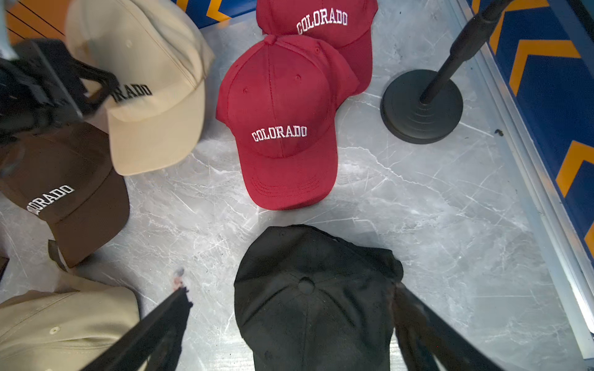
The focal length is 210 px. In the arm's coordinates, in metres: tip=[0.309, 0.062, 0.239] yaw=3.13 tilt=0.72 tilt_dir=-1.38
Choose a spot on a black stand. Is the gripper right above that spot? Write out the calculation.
Black stand: at (421, 106)
Where the gripper would land: (312, 265)
Gap right in the picture ≈ 0.162 m
Gap up in the picture ≈ 0.207 m
Picture right, in the arm's axes = (cos(yaw), sin(yaw)) = (cos(3.13), sin(3.13)) = (-1.000, 0.012)
Picture up, in the arm's axes = (-sin(yaw), cos(yaw)) = (-0.012, -1.000)
Move = gap right · picture right + gap up · picture up = 0.162 · (-1.000, 0.012) + 0.207 · (-0.012, -1.000) = (-0.164, -0.205) m
Target = tip + move = (0.309, 0.062) + (-0.164, -0.205) = (0.145, -0.143) m
Distance to move = √((-0.164)² + (-0.205)²) = 0.263 m
Lined up (within 0.02 m)? 0.263 ≥ 0.02, so no
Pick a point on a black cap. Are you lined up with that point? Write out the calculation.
Black cap: at (314, 283)
Where the gripper would land: (312, 265)
Gap right in the picture ≈ 0.002 m
Gap up in the picture ≈ -0.015 m
Picture right, in the arm's axes = (cos(yaw), sin(yaw)) = (cos(3.13), sin(3.13)) = (-1.000, 0.012)
Picture up, in the arm's axes = (-sin(yaw), cos(yaw)) = (-0.012, -1.000)
Move = gap right · picture right + gap up · picture up = 0.002 · (-1.000, 0.012) + (-0.015) · (-0.012, -1.000) = (-0.002, 0.015) m
Target = tip + move = (0.309, 0.062) + (-0.002, 0.015) = (0.307, 0.077) m
Distance to move = √((-0.002)² + 0.015²) = 0.015 m
Lined up (within 0.02 m)? 0.015 < 0.02, so yes
